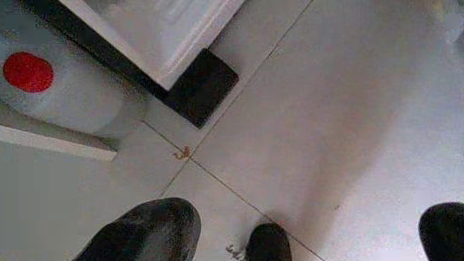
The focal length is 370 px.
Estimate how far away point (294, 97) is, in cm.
62.2
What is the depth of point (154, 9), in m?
0.53
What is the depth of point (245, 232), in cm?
62.2
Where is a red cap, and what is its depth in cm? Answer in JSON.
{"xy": [28, 73], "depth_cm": 39.5}
